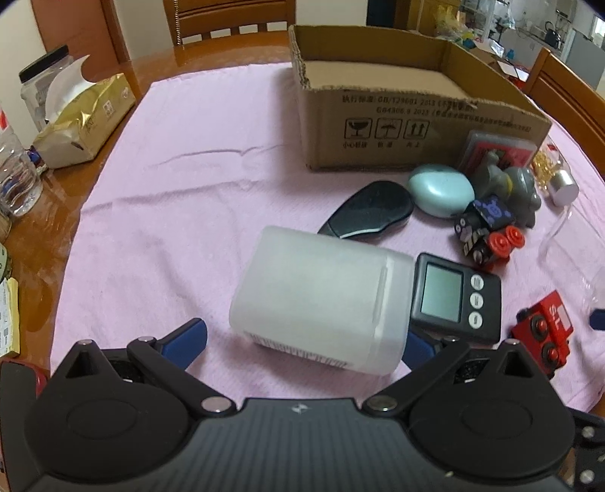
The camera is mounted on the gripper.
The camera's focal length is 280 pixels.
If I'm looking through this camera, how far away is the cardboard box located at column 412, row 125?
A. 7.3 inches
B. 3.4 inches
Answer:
A.
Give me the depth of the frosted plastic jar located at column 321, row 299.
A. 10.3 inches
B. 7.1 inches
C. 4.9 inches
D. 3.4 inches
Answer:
C.
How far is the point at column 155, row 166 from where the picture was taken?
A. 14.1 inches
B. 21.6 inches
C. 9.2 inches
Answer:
C.
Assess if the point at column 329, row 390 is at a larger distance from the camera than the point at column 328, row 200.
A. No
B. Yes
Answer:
A.
